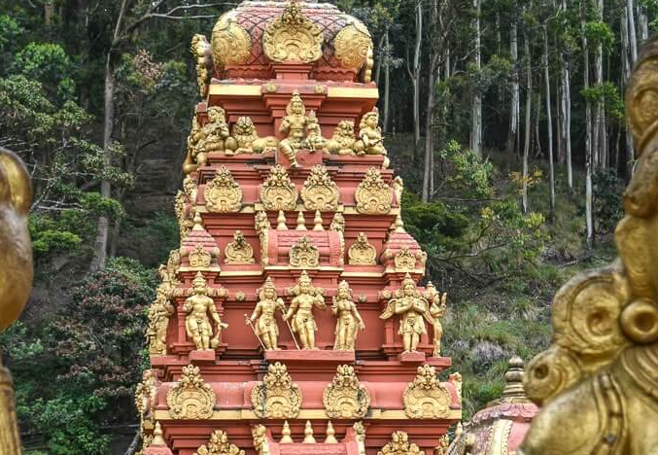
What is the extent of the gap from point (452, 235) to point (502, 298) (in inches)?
79.8

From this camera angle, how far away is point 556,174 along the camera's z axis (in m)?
38.9

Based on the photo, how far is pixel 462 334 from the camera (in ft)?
96.5

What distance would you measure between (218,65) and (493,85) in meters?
23.3

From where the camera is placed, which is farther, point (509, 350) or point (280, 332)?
point (509, 350)

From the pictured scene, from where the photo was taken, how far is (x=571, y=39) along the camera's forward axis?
35.6 metres

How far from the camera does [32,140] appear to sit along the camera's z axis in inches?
1123

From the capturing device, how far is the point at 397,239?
15.0 metres

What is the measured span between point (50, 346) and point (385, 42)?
13630mm

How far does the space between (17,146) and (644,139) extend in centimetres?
2758

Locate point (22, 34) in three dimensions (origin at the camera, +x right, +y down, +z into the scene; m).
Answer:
(-8.23, -5.19, 33.52)

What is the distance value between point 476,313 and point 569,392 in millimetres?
28006

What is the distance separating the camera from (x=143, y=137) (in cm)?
3514

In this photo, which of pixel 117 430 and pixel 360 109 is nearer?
pixel 360 109

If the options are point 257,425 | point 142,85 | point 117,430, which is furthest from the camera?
point 142,85

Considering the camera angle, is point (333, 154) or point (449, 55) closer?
point (333, 154)

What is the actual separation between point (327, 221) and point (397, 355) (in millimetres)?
1860

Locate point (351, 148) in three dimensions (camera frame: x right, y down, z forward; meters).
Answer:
(0.28, -0.99, 15.79)

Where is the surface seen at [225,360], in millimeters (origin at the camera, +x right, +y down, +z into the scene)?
(-1206, 1553, 14563)

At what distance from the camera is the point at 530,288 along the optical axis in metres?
32.4

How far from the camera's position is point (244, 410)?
13821 millimetres

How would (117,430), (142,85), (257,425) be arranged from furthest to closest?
(142,85), (117,430), (257,425)

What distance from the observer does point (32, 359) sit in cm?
2709
